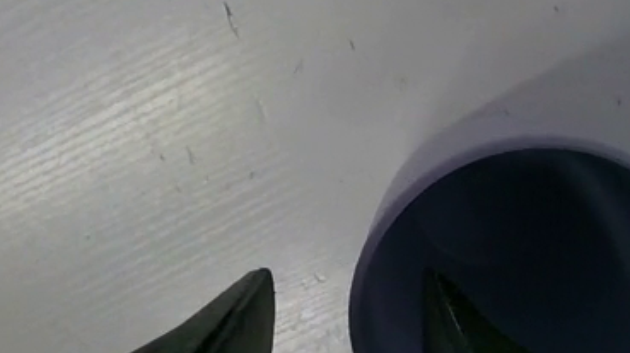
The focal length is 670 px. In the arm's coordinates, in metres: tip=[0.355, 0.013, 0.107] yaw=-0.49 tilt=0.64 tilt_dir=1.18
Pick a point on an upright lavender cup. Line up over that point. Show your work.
Upright lavender cup: at (560, 251)
Where the gripper would land: (376, 192)
Gap right in the picture ≈ 0.060 m
Gap up in the picture ≈ -0.011 m
Picture right, in the arm's axes = (cos(yaw), sin(yaw)) = (cos(-0.49), sin(-0.49)) = (0.882, -0.471)
Picture up, in the arm's axes = (-sin(yaw), cos(yaw)) = (0.471, 0.882)
Move = gap right × picture right + gap up × picture up = 0.060 × (0.882, -0.471) + (-0.011) × (0.471, 0.882) = (0.048, -0.038) m
New position = tip + move = (0.355, 0.013) + (0.048, -0.038) = (0.403, -0.025) m
Distance to move = √(0.048² + (-0.038)²) = 0.061 m
Lined up before moving (within 0.02 m)? 0.061 ≥ 0.02, so no
